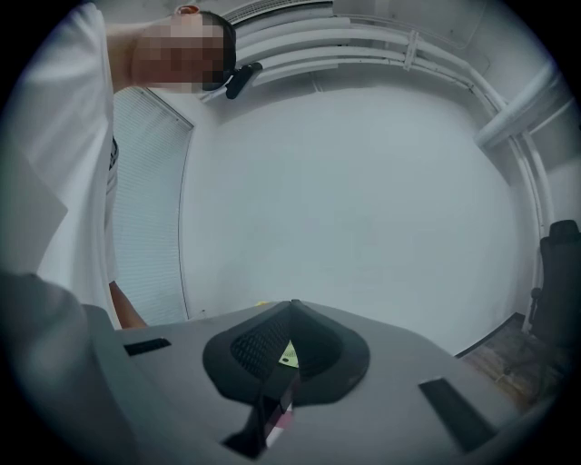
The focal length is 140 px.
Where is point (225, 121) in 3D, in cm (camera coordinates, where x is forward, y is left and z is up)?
(113.1, 69.1, 115.6)

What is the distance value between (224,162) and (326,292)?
131.8 cm

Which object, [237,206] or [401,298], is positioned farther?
[237,206]

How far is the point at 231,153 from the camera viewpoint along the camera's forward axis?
41.81 inches

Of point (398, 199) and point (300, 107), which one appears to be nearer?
point (398, 199)

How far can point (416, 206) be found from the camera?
69.7 cm

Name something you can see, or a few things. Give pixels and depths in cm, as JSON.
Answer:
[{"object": "plain white wall", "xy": [363, 183], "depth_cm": 79.5}]

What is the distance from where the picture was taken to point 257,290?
0.920 m

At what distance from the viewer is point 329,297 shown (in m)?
0.801

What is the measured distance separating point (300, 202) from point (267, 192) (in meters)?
0.259

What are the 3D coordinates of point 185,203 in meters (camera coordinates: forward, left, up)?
(0.917, 0.834, 0.215)

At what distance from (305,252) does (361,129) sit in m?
0.986

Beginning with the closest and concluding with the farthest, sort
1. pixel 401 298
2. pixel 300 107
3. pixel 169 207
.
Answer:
pixel 401 298 < pixel 169 207 < pixel 300 107

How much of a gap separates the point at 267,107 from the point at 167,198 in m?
1.160

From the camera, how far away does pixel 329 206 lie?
0.841 meters

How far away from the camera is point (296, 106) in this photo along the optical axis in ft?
3.104

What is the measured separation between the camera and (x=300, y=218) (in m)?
0.880

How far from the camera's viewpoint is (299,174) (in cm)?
90.2
